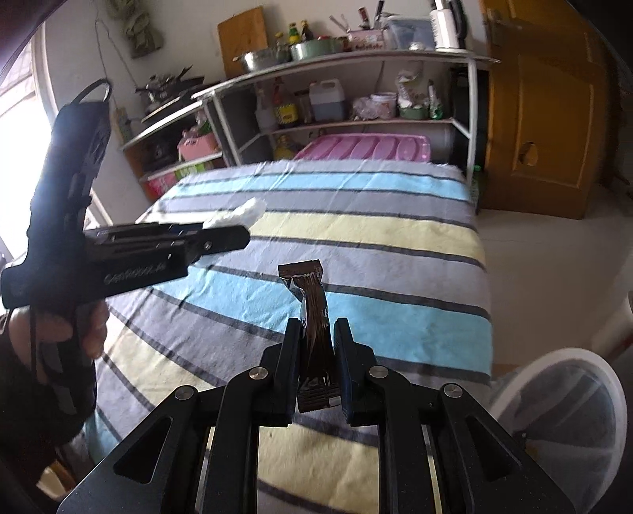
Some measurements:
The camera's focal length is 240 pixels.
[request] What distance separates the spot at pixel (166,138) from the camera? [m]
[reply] 1.026 metres, roughly.
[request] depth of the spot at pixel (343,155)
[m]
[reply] 0.852 metres from the camera.
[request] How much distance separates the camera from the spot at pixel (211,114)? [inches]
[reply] 31.8 inches.
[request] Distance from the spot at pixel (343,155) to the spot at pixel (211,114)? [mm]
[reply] About 581 millimetres.
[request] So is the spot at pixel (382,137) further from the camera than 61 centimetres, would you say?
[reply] Yes.
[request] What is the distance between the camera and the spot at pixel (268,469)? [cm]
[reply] It's about 10.6 centimetres away.
